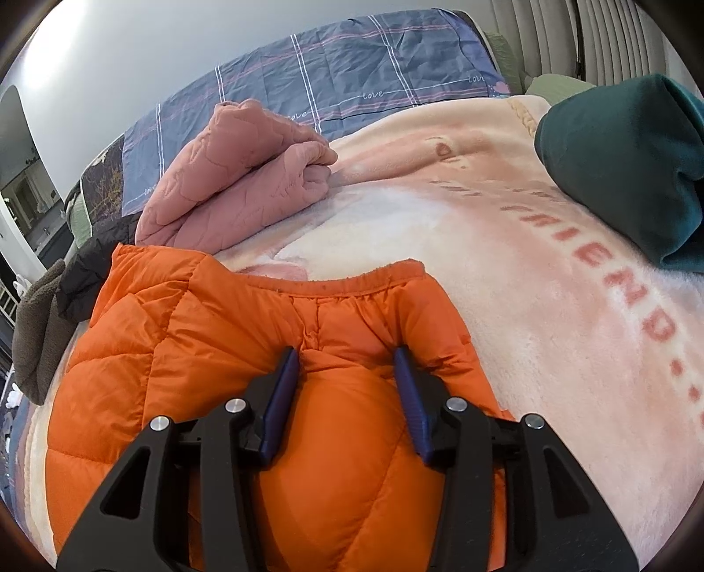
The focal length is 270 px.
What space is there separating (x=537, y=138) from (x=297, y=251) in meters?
0.347

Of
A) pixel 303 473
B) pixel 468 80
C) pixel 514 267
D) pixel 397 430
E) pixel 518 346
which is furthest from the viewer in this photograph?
pixel 468 80

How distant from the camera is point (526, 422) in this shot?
0.206 ft

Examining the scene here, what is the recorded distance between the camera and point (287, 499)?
2.37 inches

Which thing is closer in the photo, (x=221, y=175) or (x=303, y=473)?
(x=303, y=473)

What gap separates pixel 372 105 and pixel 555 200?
707mm

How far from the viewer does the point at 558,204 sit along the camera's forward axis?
0.644 ft

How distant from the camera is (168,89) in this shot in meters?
0.704

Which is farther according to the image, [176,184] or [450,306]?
[176,184]

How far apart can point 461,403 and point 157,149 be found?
3.927 feet

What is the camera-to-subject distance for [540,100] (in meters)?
0.383

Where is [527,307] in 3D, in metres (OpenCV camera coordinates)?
(0.096, 0.011, 0.125)

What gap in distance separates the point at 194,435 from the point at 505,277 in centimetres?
16.8

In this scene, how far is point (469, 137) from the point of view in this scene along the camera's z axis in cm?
40.2

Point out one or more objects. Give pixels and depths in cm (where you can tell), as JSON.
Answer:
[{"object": "orange puffer jacket", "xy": [185, 352], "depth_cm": 10.0}, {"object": "pink plush blanket", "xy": [550, 308], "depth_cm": 11.8}, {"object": "folded pink quilted garment", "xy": [238, 176], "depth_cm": 26.5}, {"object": "blue plaid sheet", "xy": [352, 75], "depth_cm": 69.2}, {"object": "dark green garment", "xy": [625, 176]}]

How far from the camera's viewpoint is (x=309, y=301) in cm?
13.0

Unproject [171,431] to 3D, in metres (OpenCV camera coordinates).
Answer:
(-0.052, 0.042, 0.058)

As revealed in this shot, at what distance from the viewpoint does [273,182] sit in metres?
0.239
